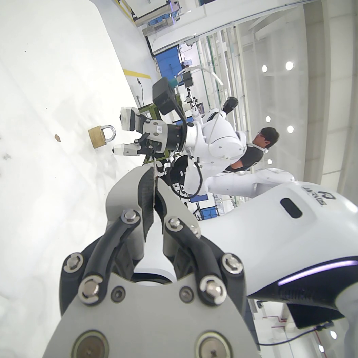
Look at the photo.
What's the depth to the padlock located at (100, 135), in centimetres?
35.0 centimetres
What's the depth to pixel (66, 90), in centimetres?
30.6 centimetres
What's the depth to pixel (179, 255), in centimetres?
8.5 centimetres
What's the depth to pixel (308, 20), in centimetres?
321.6 centimetres
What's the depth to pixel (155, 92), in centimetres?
27.3 centimetres
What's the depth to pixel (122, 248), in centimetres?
7.6 centimetres
